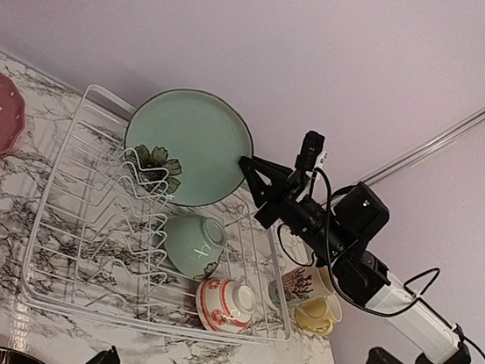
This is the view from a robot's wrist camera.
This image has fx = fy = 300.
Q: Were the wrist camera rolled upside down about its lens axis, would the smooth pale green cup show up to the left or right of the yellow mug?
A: Right
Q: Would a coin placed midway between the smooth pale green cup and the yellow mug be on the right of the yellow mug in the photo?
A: No
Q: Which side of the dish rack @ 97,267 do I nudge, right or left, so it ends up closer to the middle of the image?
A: Left
